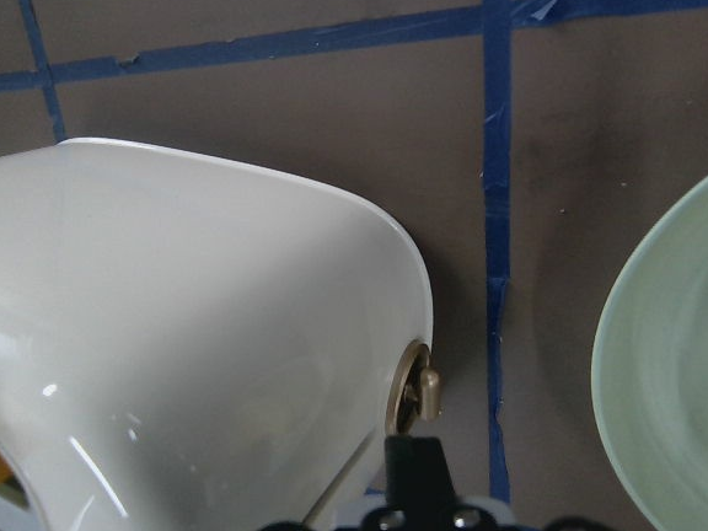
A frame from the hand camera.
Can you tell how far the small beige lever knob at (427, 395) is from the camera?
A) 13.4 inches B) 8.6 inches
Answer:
B
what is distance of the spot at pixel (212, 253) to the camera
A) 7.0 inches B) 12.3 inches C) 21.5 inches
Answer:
A
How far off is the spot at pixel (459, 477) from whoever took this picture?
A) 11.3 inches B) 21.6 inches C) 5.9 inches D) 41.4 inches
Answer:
A
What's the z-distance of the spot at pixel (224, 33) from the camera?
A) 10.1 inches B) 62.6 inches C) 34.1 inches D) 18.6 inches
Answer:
A
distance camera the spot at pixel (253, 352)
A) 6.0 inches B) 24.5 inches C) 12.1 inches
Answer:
A
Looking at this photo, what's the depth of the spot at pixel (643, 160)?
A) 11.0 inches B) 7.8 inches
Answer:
B
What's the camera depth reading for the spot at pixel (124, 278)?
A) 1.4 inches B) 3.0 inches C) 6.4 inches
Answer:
C
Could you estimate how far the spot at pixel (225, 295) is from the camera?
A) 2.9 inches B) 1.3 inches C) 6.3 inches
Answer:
C
